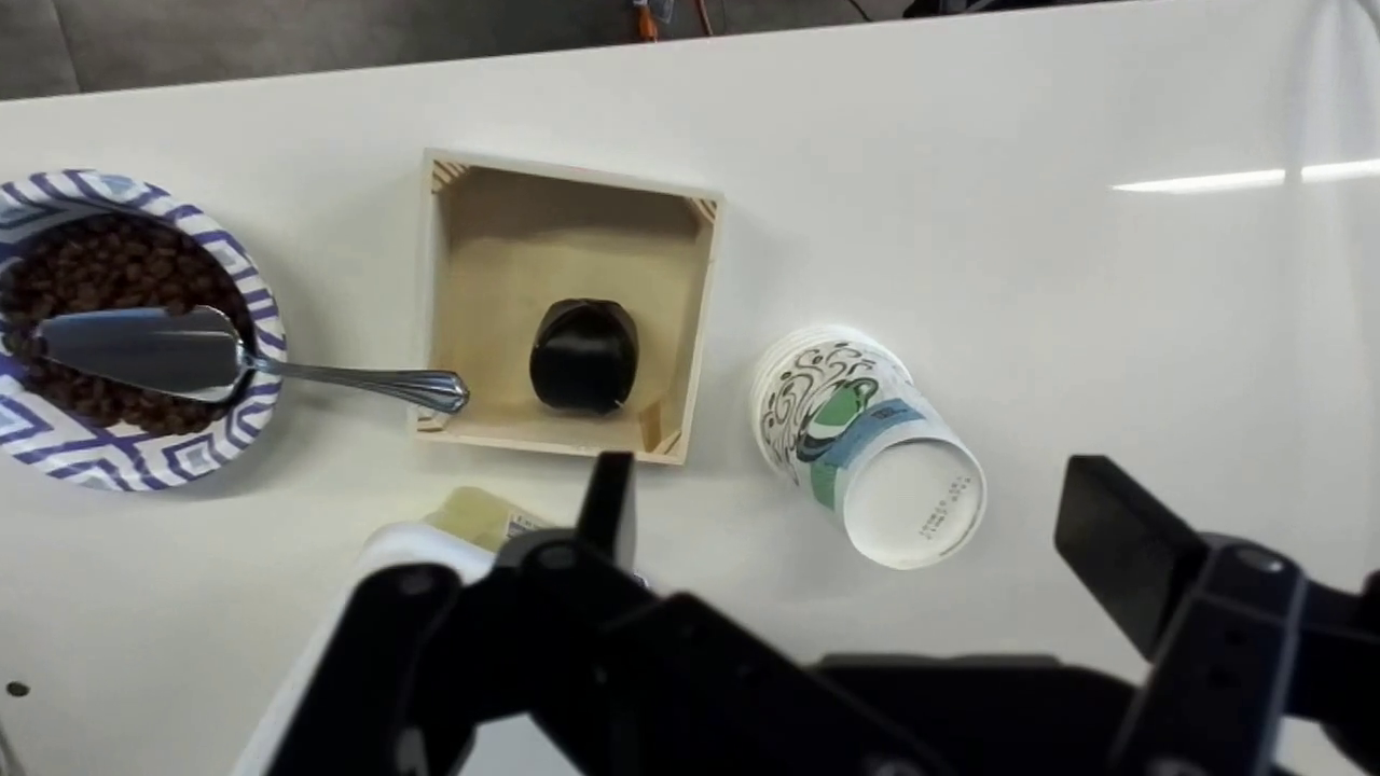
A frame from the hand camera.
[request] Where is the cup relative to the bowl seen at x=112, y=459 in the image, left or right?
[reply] right
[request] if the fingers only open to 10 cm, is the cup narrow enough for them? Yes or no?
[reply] yes
